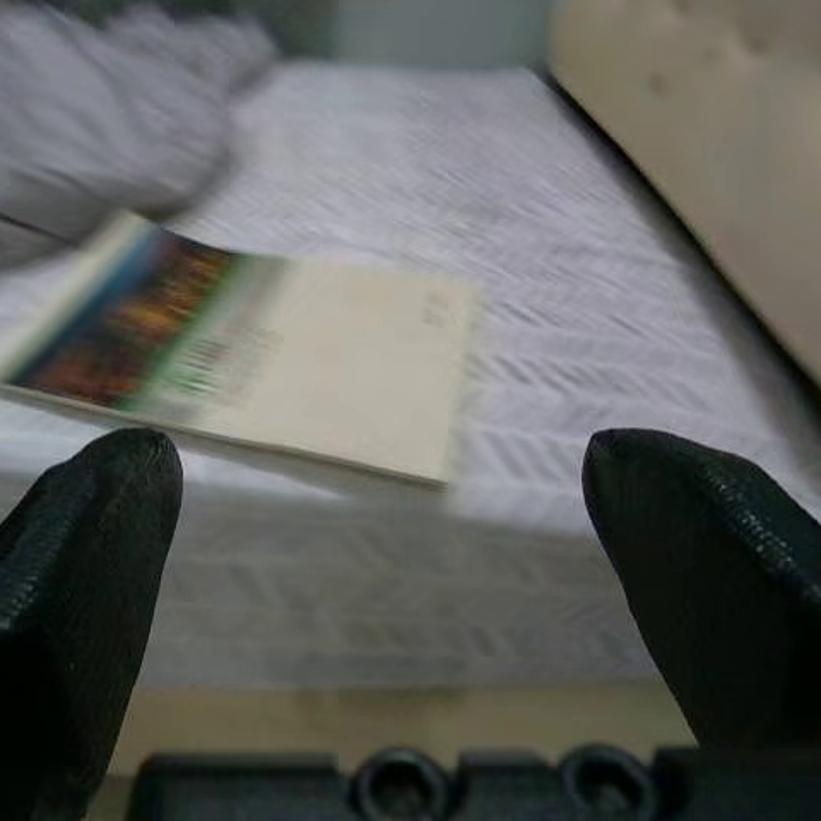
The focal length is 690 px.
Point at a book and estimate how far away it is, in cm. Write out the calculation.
Position in the image: (253, 351)
Edge pixels: (59, 304), (462, 385)
Size in the image = √((462 − 59)² + (385 − 304)²) = 411 px
Real size ≈ 27.6 cm
Distance from the camera = focal length × real size / size in the image = 690 × 27.6 / 411 = 46.3 cm
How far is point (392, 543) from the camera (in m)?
0.403
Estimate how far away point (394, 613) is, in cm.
43.5
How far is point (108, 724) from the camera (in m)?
0.074
